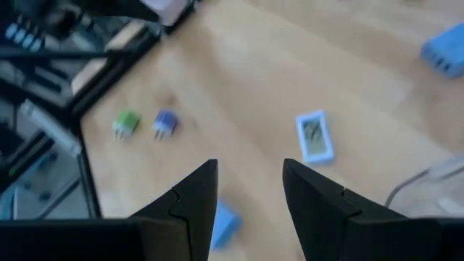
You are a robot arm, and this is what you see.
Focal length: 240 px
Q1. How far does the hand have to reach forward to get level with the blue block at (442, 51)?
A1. around 16.8 cm

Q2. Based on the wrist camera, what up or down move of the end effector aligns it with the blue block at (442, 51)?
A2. 4.5 cm up

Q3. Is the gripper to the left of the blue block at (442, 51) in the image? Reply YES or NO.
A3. YES

